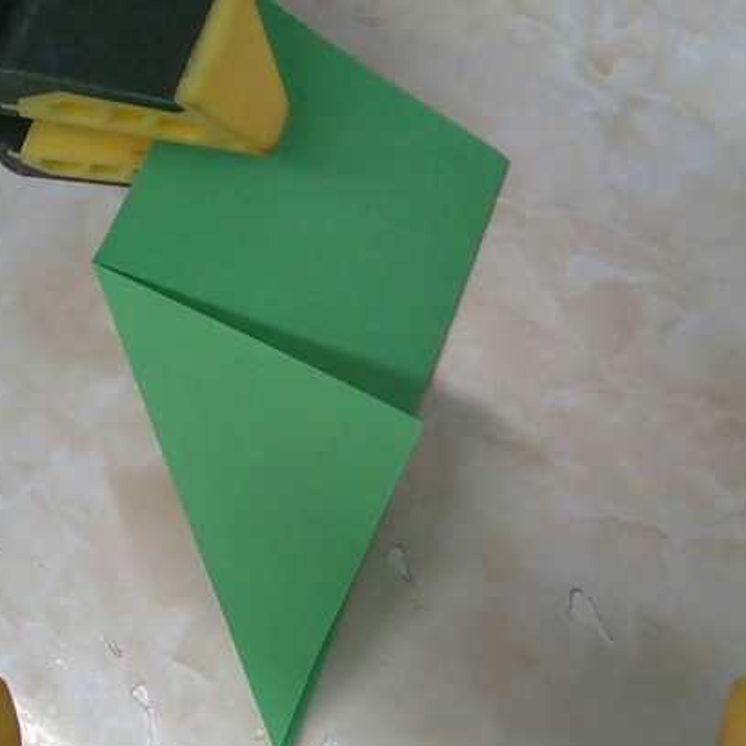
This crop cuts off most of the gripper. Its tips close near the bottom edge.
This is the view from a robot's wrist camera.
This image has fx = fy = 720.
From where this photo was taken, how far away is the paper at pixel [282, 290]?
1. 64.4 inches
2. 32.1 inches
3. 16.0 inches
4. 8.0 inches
4. 8.0 inches
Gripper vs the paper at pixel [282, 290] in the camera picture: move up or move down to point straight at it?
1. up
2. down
1. up
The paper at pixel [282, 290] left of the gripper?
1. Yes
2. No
1. Yes
